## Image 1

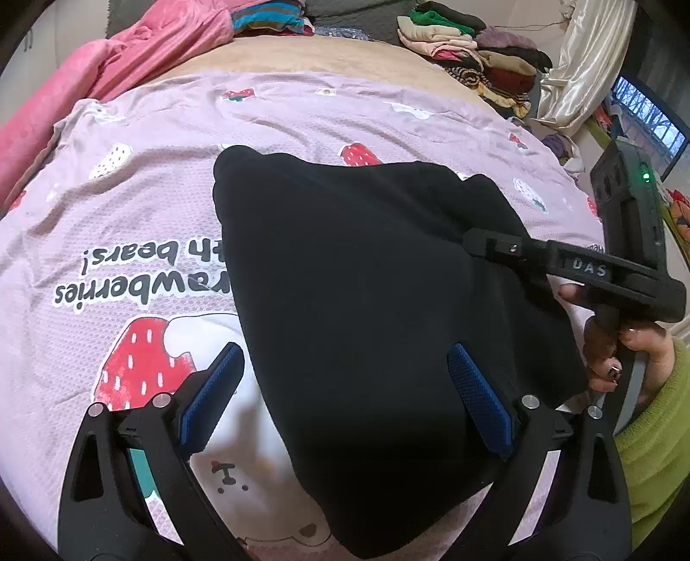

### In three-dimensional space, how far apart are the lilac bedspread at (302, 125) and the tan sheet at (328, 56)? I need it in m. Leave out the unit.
0.654

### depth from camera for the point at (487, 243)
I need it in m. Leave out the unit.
0.161

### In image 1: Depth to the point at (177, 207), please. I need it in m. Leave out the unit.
0.184

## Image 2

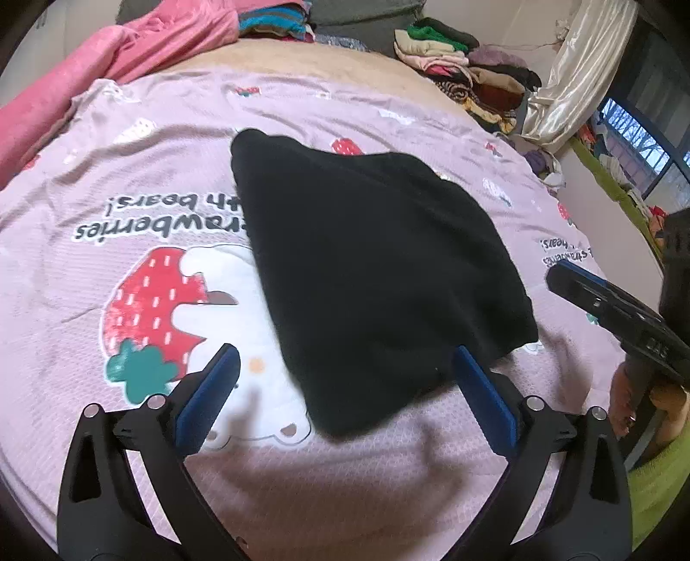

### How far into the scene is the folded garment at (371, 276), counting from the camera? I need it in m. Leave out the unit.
0.149

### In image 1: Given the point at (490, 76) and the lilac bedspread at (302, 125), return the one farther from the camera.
point at (490, 76)

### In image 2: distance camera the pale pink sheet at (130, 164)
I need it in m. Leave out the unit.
0.196

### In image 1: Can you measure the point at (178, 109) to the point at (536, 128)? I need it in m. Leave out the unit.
1.762

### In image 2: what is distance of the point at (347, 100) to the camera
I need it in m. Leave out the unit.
0.443

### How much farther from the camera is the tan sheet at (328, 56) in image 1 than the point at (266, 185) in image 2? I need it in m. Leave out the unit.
0.482

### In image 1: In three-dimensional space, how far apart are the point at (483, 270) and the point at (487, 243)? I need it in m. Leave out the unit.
0.019

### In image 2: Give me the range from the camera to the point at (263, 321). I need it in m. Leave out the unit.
0.170

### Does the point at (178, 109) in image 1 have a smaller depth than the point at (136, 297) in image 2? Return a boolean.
false

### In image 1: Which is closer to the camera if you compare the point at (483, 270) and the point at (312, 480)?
point at (312, 480)

